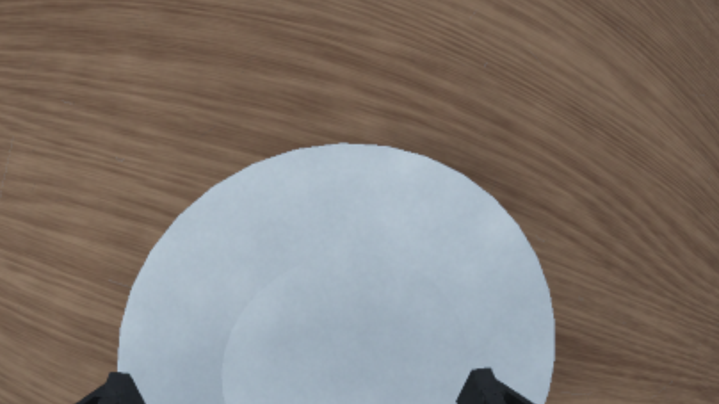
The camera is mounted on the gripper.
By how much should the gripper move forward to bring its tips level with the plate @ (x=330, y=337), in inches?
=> 1.5 inches
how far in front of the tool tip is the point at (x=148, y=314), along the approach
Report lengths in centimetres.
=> 3.2 centimetres
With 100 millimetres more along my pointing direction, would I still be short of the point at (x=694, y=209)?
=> no
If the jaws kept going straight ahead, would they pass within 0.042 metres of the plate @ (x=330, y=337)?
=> yes
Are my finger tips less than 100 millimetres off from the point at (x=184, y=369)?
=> yes
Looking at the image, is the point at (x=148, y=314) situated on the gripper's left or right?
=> left
